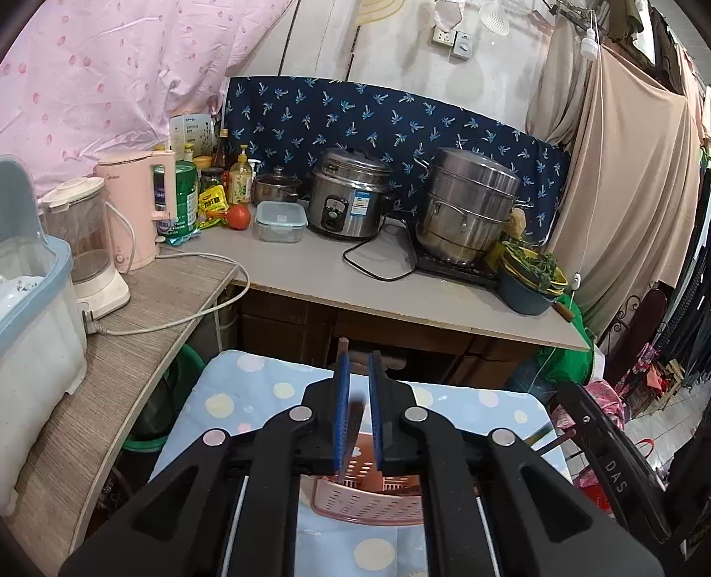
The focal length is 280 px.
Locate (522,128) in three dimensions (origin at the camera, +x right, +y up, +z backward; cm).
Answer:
(75.5, 72.4, -96.3)

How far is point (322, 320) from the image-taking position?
80.8 cm

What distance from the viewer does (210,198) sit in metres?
0.80

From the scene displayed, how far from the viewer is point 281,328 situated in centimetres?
82.2

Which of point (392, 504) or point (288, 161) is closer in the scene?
point (392, 504)

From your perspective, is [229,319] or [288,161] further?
[288,161]

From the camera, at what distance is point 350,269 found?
0.75 m

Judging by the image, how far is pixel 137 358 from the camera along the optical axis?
1.061 ft

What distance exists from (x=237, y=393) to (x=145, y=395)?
0.15m

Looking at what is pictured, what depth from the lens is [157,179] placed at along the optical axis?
20.66 inches

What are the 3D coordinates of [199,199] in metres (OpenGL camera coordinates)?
(-0.516, 0.292, -0.800)

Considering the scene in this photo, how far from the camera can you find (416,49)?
0.82 meters

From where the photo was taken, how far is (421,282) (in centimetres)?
77.3

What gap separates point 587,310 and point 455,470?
61.30 inches

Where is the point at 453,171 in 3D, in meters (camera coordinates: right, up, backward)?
(0.268, 0.320, -0.693)

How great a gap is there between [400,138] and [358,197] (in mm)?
365

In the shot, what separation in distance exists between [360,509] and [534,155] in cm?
125.5

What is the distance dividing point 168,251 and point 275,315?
0.35 meters

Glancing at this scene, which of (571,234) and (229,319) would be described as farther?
(571,234)

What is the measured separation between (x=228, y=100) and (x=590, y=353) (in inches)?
72.41

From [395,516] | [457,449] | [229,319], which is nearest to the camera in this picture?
[457,449]

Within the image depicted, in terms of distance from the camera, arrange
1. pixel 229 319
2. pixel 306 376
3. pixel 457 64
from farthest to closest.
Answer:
1. pixel 457 64
2. pixel 229 319
3. pixel 306 376

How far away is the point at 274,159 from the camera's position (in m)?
1.04
